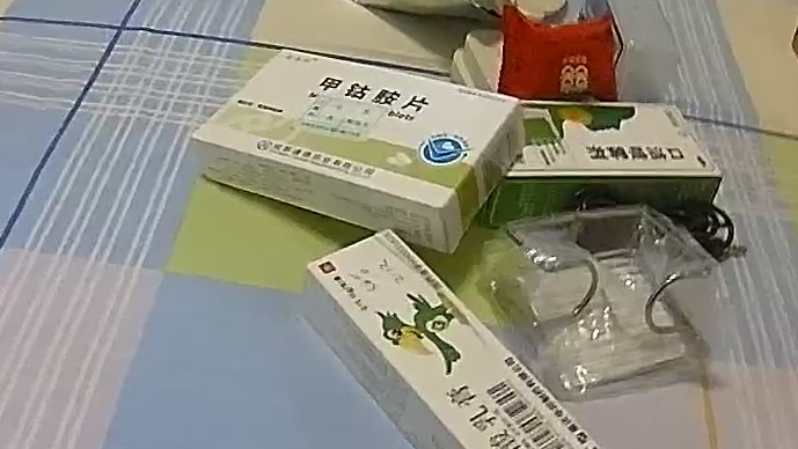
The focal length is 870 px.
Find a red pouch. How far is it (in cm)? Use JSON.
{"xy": [557, 56], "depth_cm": 37.7}
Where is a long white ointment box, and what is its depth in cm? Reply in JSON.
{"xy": [456, 395], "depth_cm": 27.7}
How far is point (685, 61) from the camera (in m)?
0.476
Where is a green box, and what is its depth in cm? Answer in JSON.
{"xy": [607, 157], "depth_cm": 36.3}
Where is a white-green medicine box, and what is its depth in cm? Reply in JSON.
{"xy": [358, 146], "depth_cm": 33.6}
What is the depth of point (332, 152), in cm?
33.8
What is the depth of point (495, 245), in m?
0.362
